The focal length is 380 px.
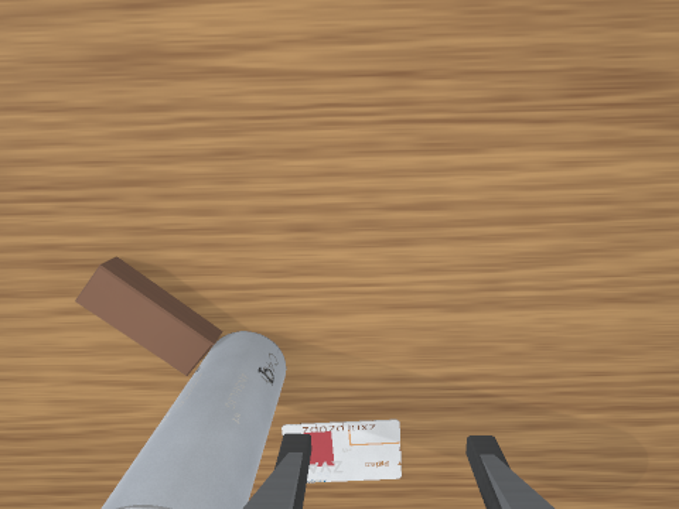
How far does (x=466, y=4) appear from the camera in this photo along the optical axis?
0.650 feet

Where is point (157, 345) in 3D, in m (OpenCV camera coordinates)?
(-0.113, 0.057, 0.243)

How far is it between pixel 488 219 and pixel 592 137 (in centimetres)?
7.2

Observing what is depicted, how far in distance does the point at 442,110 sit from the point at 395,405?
19.8 centimetres

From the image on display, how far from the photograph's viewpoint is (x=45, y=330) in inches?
10.41

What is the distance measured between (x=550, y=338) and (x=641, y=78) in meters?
0.162

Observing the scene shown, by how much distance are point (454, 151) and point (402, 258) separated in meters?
0.070

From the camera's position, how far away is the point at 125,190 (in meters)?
0.234

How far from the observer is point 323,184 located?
0.228m

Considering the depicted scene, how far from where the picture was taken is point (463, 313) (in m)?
0.249

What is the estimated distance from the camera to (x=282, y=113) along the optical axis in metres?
0.218

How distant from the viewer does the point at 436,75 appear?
20.8cm

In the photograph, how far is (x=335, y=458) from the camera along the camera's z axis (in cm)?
28.6

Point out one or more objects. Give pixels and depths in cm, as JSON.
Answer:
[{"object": "can", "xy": [210, 431], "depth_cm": 16.9}, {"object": "block", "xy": [149, 314], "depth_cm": 23.7}, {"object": "card", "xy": [352, 450], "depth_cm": 28.3}]

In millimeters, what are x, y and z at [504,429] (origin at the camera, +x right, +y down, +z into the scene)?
(121, 127, 274)
